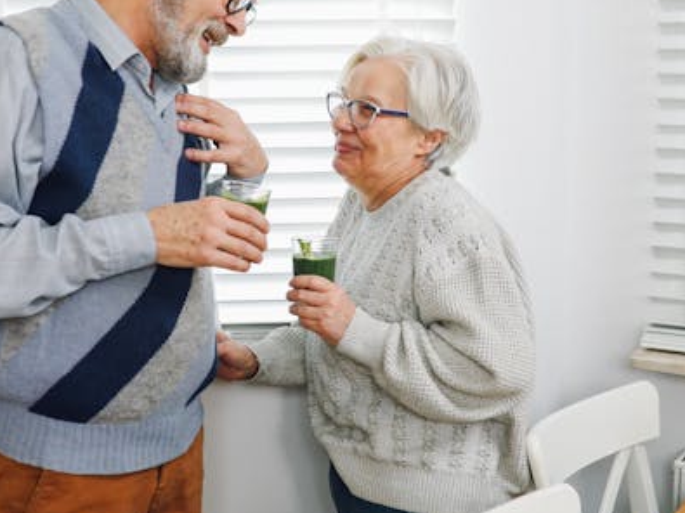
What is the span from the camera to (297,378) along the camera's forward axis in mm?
2232

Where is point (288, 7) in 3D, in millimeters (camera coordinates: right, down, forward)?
(-116, -537, 2390)

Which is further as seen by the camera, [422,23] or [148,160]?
[422,23]

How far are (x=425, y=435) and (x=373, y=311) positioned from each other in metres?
0.23

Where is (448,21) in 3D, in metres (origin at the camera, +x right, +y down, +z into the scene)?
(0.23, -0.51, 2.44)

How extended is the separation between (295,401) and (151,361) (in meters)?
0.71

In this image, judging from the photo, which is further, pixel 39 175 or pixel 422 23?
pixel 422 23

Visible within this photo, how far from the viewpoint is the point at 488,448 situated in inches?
78.0

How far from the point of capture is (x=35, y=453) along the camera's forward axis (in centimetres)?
171

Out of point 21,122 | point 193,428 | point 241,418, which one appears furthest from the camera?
point 241,418

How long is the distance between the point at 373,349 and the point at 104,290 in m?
0.48

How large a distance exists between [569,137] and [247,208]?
1071 mm

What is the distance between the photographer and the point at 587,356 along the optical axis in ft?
8.40

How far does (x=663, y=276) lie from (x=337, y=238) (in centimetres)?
78

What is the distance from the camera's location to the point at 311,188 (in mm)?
2452

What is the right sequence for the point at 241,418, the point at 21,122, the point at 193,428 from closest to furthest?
1. the point at 21,122
2. the point at 193,428
3. the point at 241,418

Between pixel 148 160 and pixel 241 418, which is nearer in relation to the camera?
pixel 148 160

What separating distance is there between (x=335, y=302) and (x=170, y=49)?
0.51m

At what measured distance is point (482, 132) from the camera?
8.07ft

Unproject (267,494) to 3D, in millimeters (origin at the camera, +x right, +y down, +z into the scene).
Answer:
(-165, 523, 2456)

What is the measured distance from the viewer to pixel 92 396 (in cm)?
170

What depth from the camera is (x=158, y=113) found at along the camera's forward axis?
70.0 inches

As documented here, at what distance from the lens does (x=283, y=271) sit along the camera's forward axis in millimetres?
2448
